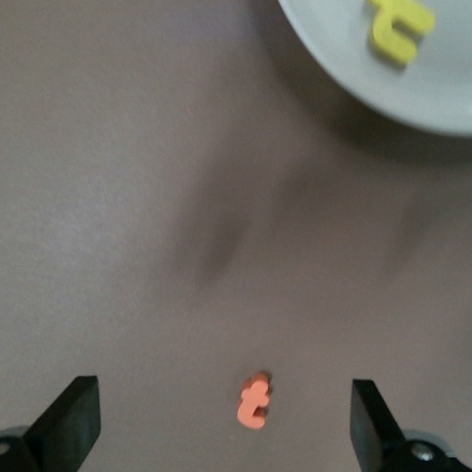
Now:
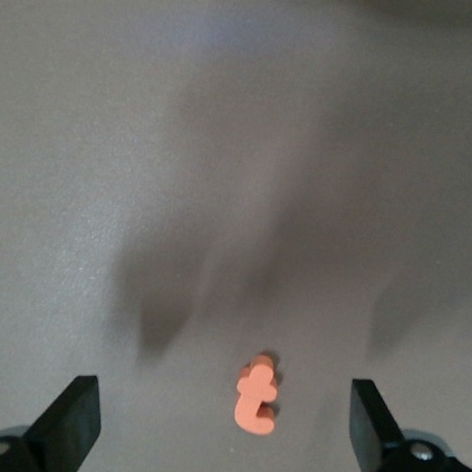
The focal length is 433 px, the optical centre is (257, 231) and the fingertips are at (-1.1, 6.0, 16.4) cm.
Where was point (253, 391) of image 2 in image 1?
[251, 390]
